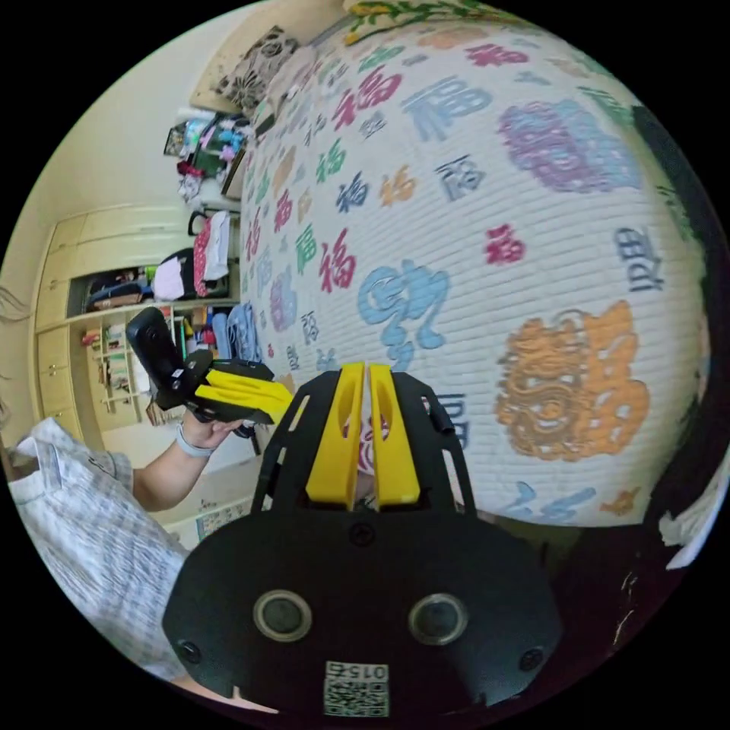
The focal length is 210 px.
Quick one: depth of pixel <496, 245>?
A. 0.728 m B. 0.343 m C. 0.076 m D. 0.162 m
D
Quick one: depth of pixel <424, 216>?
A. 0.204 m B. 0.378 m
A
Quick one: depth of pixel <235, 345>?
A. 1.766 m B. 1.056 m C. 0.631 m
C
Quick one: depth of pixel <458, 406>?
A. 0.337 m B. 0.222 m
B
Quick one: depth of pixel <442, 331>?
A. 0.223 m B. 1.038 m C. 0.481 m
A
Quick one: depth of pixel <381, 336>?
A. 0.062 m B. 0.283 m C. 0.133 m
B
